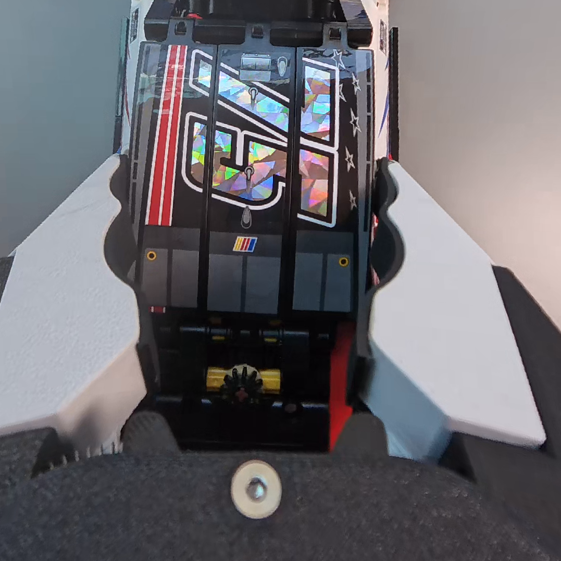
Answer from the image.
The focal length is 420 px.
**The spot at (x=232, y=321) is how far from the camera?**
Roughly 134mm

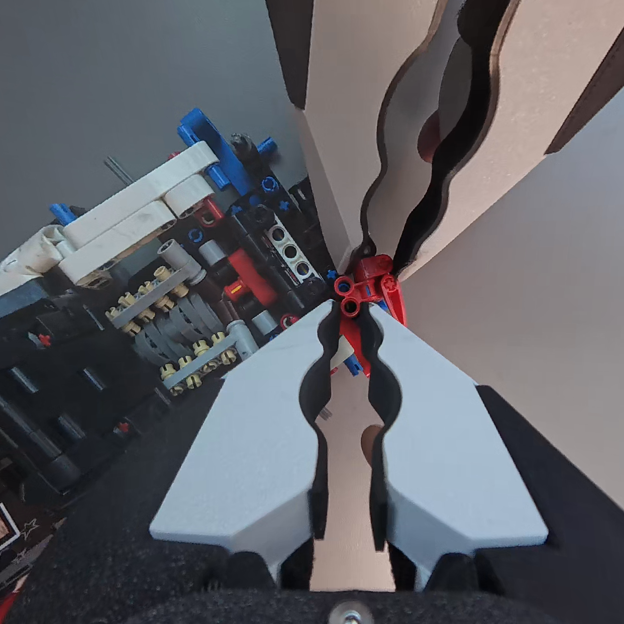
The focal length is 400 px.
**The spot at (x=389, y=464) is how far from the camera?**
Roughly 72mm

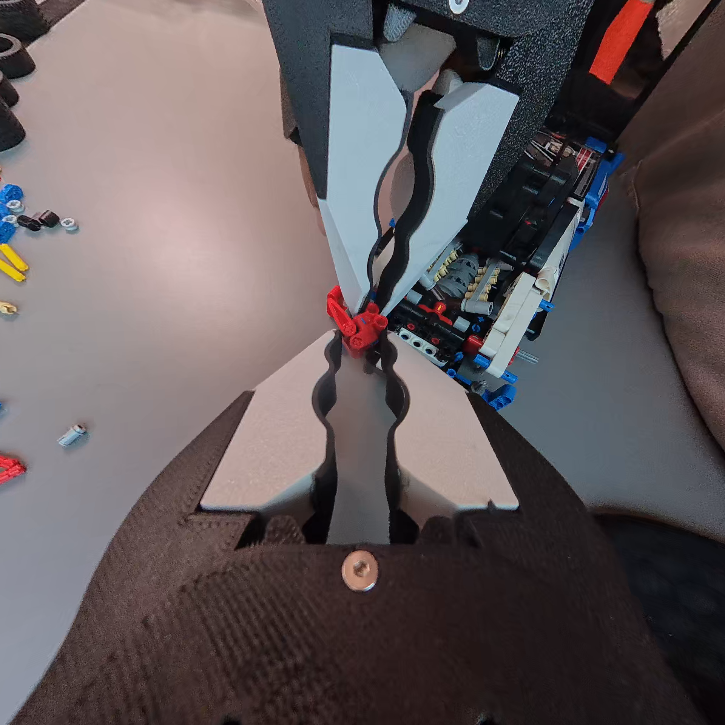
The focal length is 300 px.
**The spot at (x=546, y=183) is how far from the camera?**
Roughly 143mm

